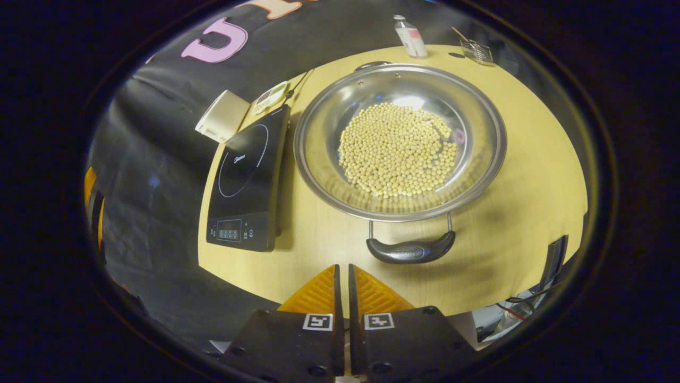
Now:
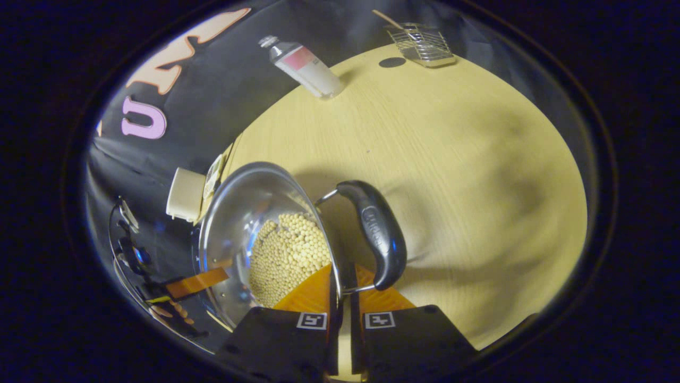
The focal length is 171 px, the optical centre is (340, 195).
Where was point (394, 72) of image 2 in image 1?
[459, 60]
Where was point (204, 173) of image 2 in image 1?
[249, 100]
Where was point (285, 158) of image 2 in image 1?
hidden
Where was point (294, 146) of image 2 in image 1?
hidden
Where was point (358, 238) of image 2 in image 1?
hidden
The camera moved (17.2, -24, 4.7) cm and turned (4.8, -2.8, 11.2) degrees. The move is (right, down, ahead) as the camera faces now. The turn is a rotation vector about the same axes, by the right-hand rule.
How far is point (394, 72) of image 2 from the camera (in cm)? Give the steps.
In image 1: (459, 60)
Lens distortion: too large to triangulate
Depth by eye: about 21.3 cm
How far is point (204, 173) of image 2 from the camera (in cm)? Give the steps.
In image 1: (249, 100)
Lens distortion: too large to triangulate
Depth by eye: about 65.5 cm
